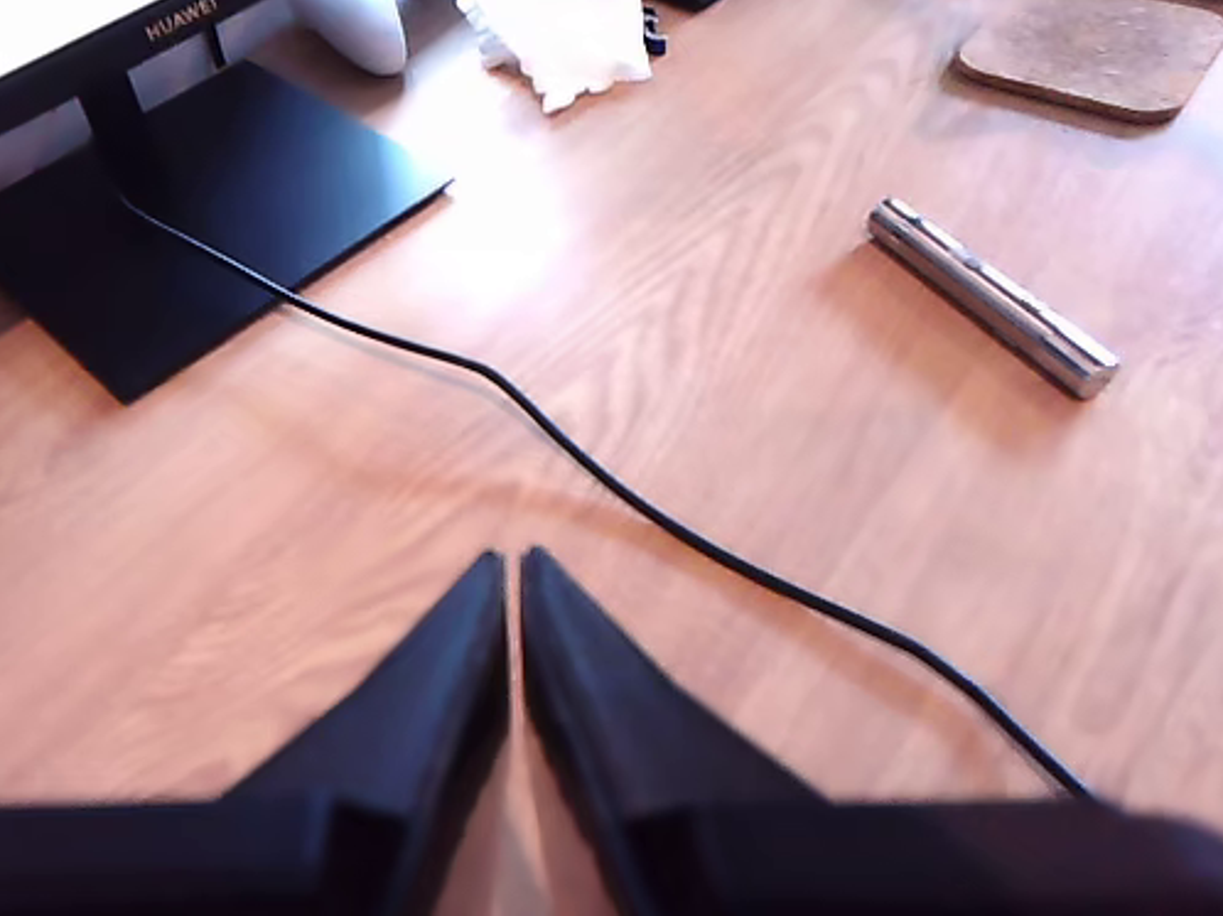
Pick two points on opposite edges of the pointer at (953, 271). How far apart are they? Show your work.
Real size ~ 11.0 cm
Edges: (871, 210), (1103, 384)
Size in the image = sqrt((1103 - 871)**2 + (384 - 210)**2) = 290 px
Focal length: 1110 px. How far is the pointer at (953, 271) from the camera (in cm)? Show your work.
Distance = focal length * real size / size in the image = 1110 * 11.0 / 290 = 42.1 cm
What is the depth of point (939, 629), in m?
0.332
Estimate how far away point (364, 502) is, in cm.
39.6
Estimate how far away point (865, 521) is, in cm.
36.2
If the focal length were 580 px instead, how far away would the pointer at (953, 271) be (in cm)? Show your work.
Distance = focal length * real size / size in the image = 580 * 11.0 / 290 = 22.0 cm
